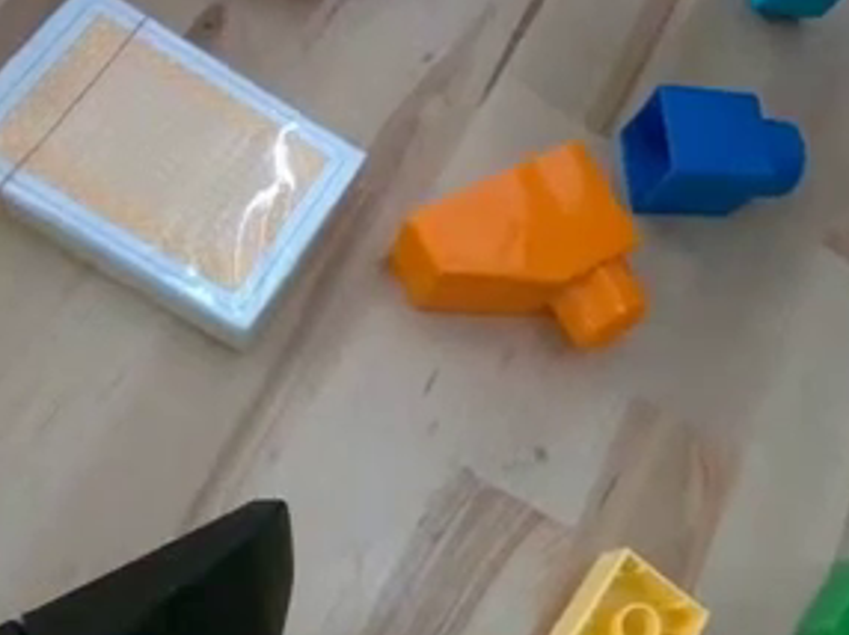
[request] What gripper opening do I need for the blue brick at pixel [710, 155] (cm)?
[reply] 4.1 cm
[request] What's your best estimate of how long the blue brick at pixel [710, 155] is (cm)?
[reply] 6.2 cm
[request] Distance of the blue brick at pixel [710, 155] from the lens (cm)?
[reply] 30.9 cm
